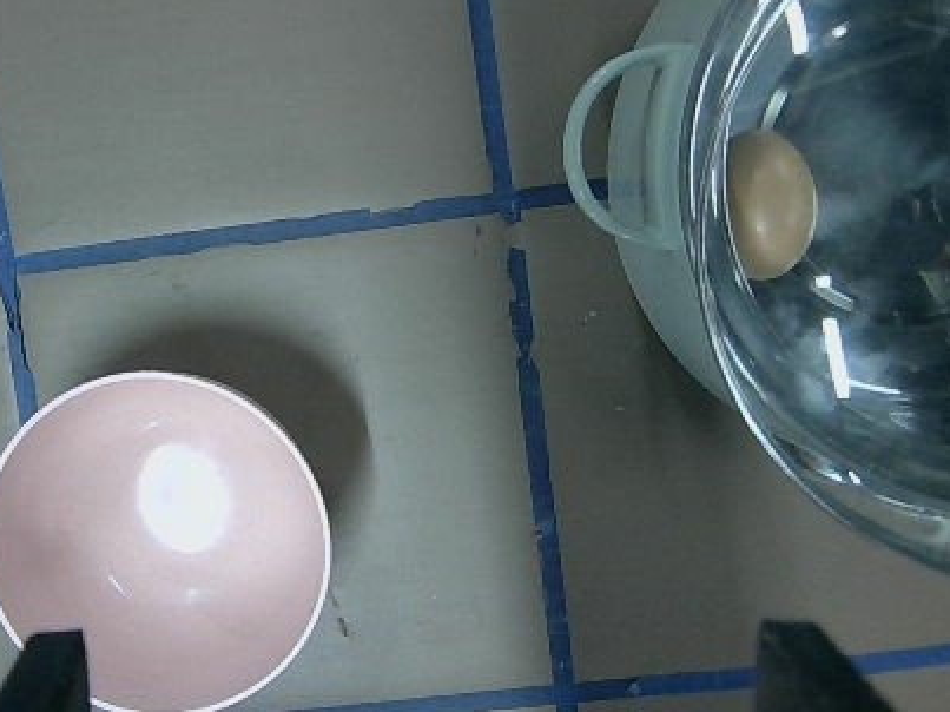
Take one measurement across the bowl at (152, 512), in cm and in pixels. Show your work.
True span ≈ 15.0 cm
Edge pixels: (16, 432), (301, 650)
Span in pixels = √((301 − 16)² + (650 − 432)²) = 359 px
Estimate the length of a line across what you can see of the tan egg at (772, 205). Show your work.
True span ≈ 5.6 cm
Edge pixels: (772, 133), (772, 277)
Span in pixels = 277 − 133 = 144 px
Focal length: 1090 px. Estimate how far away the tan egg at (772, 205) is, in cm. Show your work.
Distance = focal length × true span ÷ span in pixels = 1090 × 5.6 ÷ 144 = 42.4 cm
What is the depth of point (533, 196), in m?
0.51
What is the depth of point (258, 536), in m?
0.52
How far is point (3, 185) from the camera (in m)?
0.52
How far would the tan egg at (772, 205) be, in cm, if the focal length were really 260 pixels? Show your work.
Distance = focal length × true span ÷ span in pixels = 260 × 5.6 ÷ 144 = 10.1 cm
